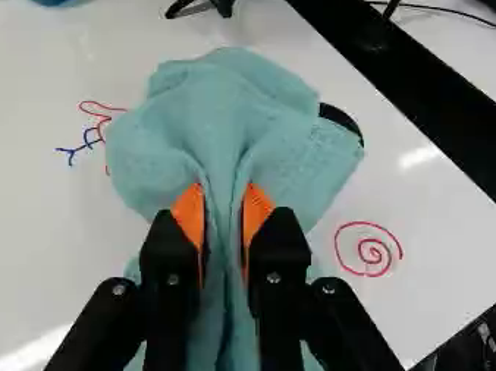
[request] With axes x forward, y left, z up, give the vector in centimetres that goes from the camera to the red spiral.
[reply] (28.3, -12.1, -9.0)
